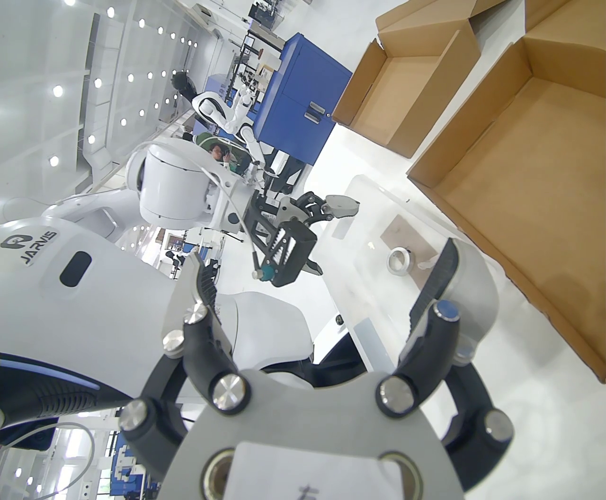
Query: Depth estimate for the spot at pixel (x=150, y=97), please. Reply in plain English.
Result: Looks like 5.227 m.
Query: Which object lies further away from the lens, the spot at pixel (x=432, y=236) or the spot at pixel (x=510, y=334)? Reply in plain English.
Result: The spot at pixel (x=432, y=236), I'd say.
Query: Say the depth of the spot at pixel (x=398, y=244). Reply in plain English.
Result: Approximately 0.417 m.
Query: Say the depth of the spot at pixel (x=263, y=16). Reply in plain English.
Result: Somewhere near 4.034 m.
